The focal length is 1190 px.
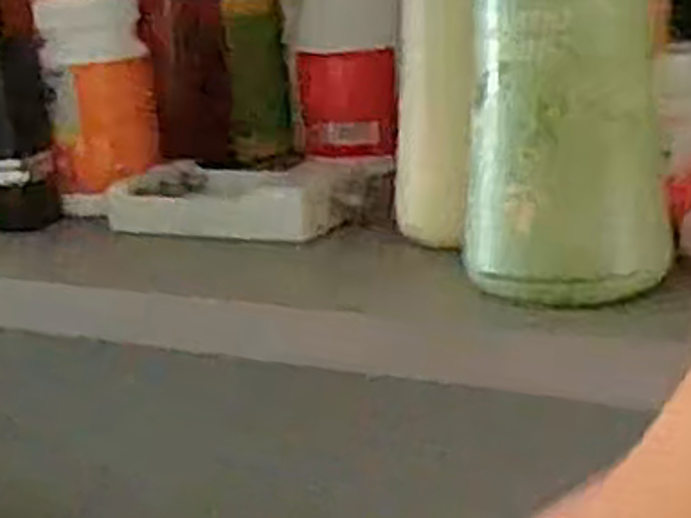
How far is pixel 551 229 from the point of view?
0.303 m

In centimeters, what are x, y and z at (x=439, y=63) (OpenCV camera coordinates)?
(2.8, -5.8, 35.8)

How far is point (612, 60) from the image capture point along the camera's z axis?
29.9 cm

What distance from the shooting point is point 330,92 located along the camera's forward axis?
0.488m

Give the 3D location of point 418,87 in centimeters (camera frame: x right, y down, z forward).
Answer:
(2.2, -5.3, 37.0)

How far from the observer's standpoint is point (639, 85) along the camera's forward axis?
1.002 feet

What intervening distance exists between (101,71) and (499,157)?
19.6 cm

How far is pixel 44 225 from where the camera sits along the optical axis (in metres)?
0.461

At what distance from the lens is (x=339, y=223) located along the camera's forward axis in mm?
407

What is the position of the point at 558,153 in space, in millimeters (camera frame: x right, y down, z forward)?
(53, -26, 300)

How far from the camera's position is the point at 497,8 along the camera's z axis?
306 mm

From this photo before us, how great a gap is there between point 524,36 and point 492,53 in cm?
1.1

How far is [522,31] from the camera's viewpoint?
0.988 ft

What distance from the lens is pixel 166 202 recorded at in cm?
44.0
